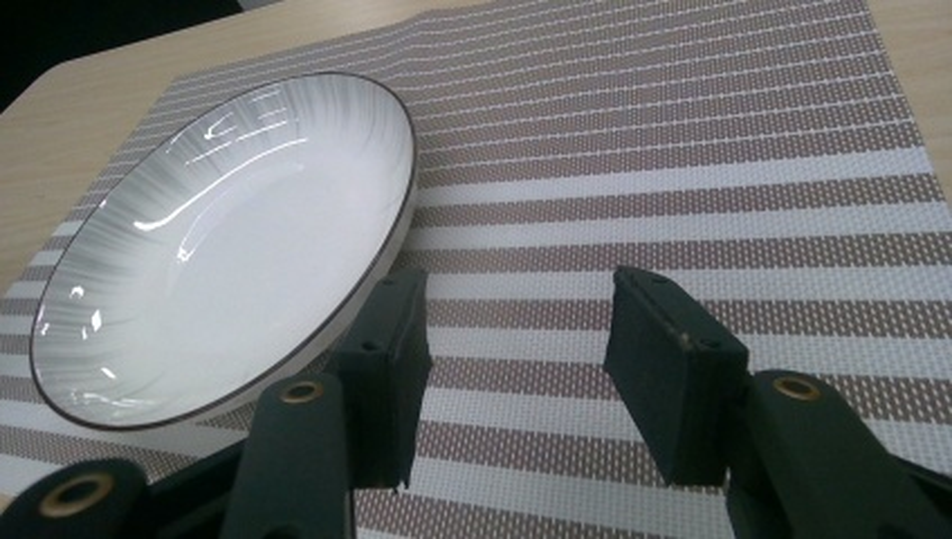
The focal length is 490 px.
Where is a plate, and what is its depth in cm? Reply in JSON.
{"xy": [232, 250], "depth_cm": 24.4}
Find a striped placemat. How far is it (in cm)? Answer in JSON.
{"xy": [676, 138], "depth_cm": 19.5}
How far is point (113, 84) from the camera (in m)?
0.427
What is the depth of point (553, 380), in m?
0.156
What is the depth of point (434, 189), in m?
0.223
